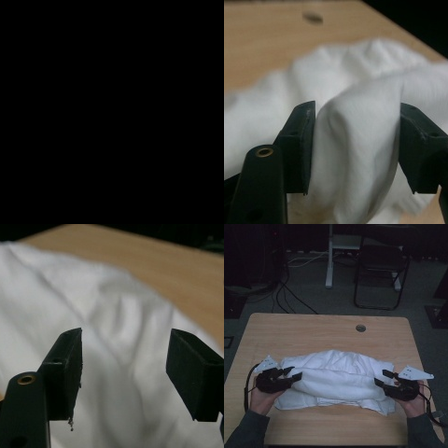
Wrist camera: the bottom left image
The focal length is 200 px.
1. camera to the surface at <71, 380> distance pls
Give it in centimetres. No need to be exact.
8 cm
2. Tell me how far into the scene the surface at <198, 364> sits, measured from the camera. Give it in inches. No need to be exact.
3 in
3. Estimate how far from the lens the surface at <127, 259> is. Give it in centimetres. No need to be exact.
45 cm
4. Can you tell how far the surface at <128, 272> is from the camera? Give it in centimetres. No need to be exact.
41 cm
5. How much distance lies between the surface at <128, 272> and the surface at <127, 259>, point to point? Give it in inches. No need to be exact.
2 in
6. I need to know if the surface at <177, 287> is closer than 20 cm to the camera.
no
